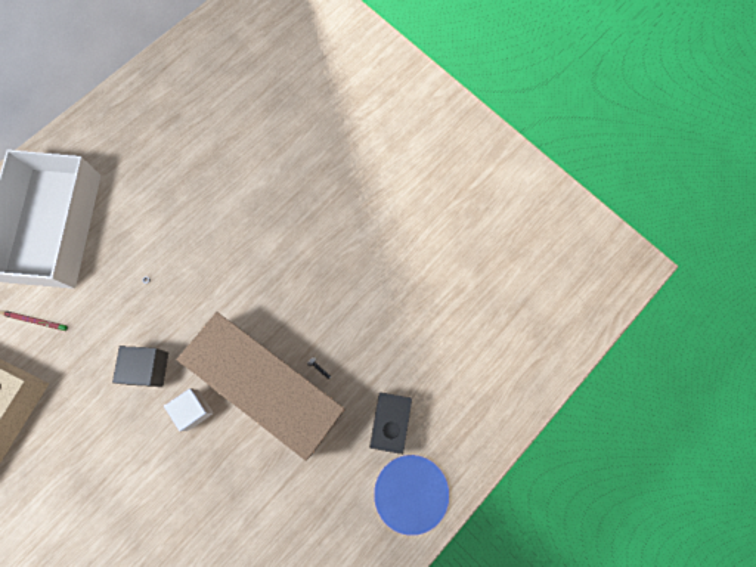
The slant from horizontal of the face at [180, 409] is 0°.
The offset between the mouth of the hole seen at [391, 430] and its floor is 0.01 meters.
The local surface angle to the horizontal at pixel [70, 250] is 90°.
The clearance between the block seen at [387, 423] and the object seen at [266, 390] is 0.04 meters.
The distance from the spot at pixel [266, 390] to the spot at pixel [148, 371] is 0.17 meters.
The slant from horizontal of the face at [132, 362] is 0°.
